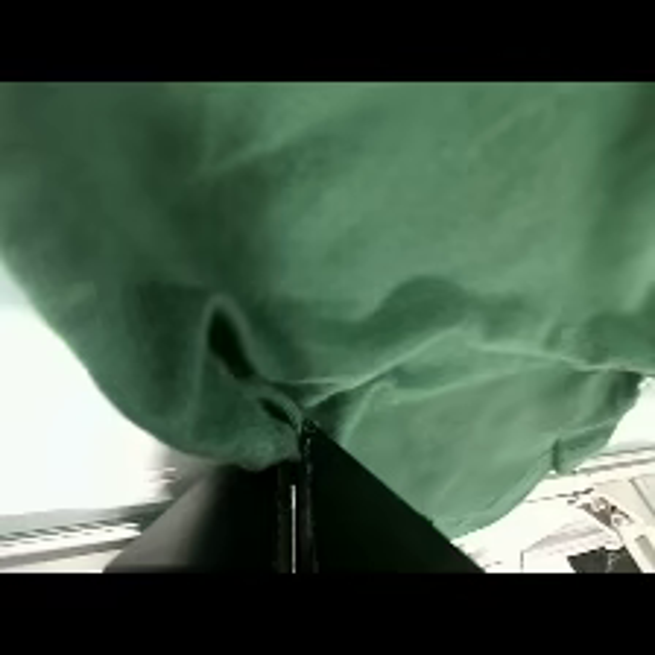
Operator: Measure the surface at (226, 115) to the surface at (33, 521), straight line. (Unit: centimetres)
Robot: 14.0
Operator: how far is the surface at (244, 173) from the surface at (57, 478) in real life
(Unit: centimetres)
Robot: 10.6
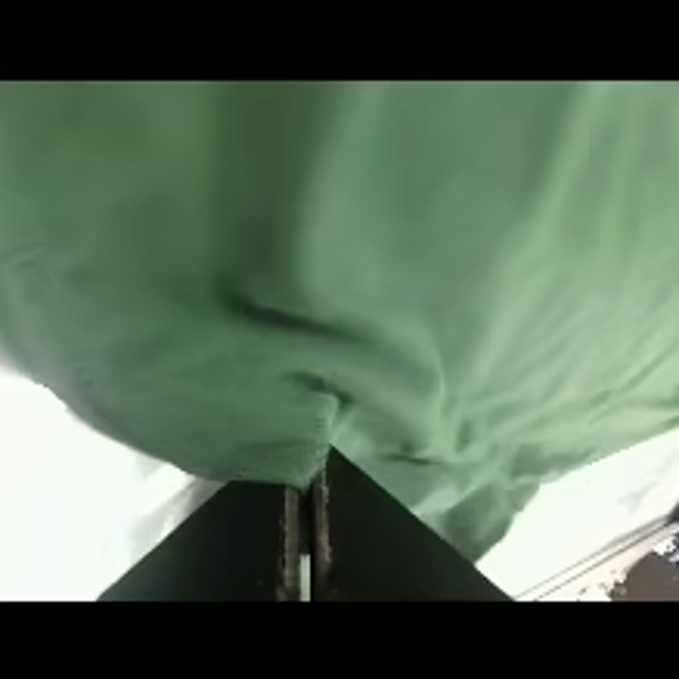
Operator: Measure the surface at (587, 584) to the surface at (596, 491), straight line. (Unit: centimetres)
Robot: 16.0
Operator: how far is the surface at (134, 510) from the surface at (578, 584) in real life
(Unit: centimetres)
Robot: 47.3
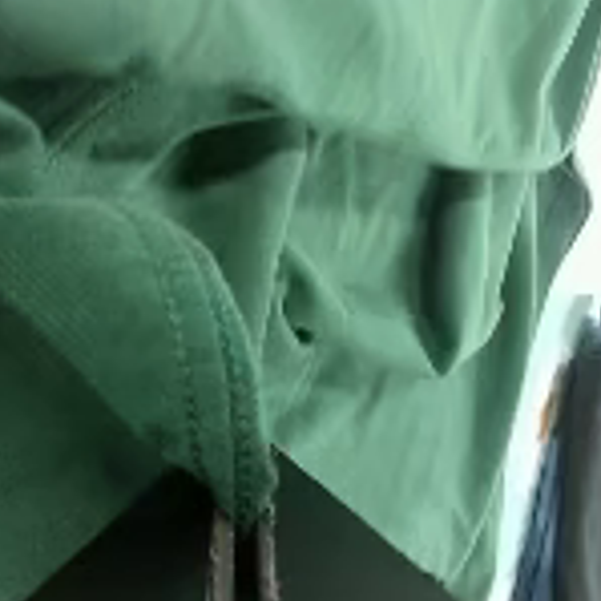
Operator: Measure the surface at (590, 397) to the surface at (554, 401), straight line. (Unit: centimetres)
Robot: 6.4
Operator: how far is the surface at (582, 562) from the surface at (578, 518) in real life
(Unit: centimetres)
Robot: 3.8
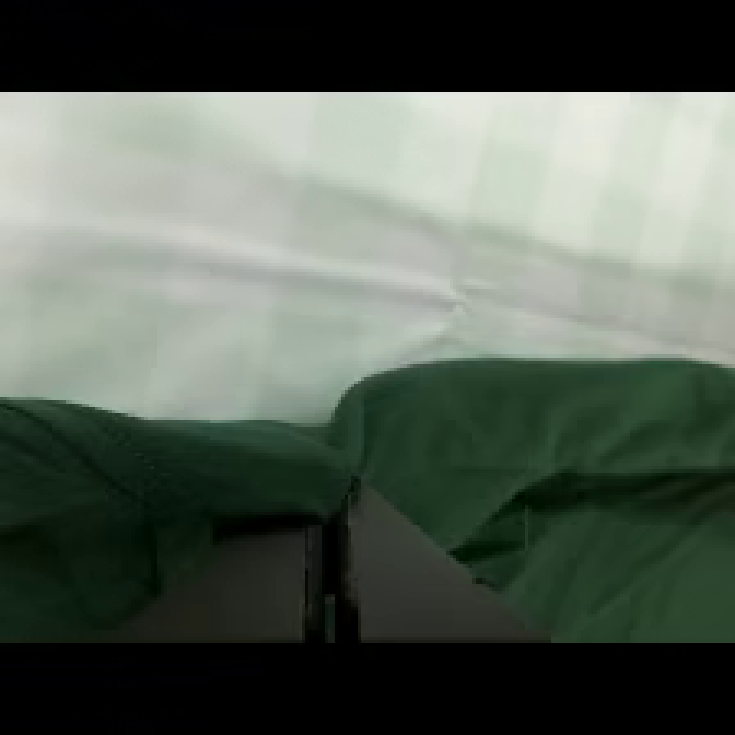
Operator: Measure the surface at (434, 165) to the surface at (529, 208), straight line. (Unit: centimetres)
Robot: 5.6
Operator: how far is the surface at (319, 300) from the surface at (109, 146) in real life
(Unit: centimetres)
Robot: 8.7
